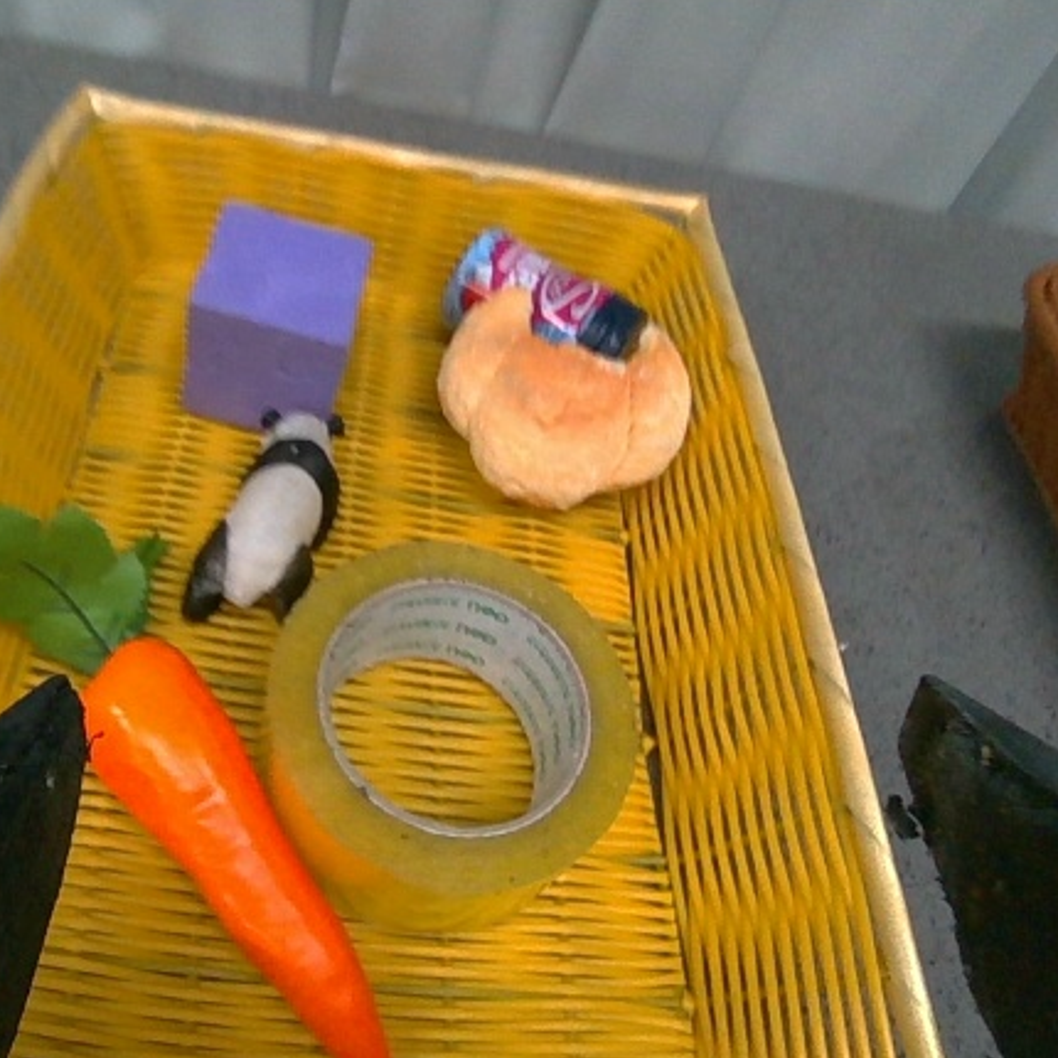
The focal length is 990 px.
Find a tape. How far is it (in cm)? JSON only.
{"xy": [468, 606], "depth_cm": 31.9}
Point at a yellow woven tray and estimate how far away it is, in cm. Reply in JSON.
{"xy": [719, 960], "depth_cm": 29.7}
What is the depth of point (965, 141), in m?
0.57
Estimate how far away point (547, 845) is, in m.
0.27
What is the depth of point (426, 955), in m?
0.29
